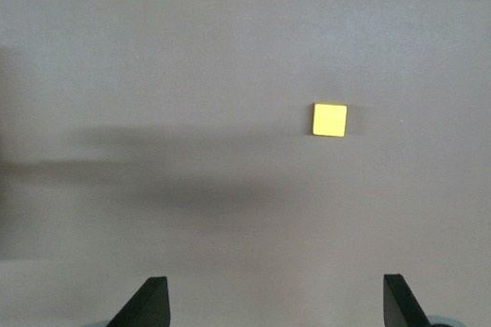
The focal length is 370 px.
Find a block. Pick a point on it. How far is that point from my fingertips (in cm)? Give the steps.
Where the fingertips would meet: pixel (276, 282), depth ≈ 16.4 cm
Block: pixel (330, 121), depth ≈ 58.1 cm
Forward = object depth − fingertip depth = 58.1 − 16.4 = 41.7 cm
Right of the fingertips ≈ 5.7 cm
Down from the fingertips ≈ -10.5 cm
Distance = √(forward² + right² + down²) = √(41.7² + 5.7² + (-10.5)²) = 43.4 cm
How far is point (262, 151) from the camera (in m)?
0.638
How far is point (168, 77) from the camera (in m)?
0.615
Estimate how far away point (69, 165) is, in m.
0.648
